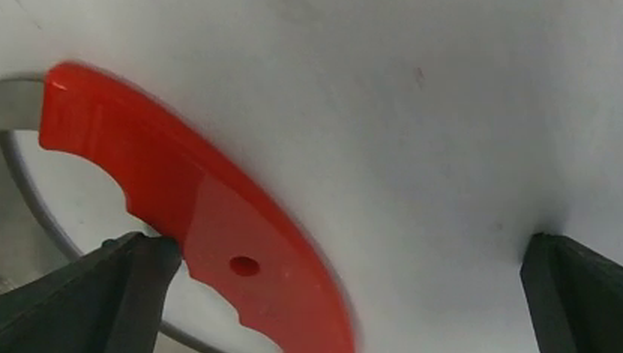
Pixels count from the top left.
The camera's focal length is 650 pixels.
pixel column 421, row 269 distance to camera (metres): 0.16
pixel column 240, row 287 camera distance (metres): 0.16
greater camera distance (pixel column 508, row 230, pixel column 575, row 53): pixel column 508, row 230
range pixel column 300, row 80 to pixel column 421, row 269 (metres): 0.06
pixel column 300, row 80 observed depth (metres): 0.12
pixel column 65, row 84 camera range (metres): 0.12
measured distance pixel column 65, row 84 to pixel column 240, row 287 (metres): 0.06
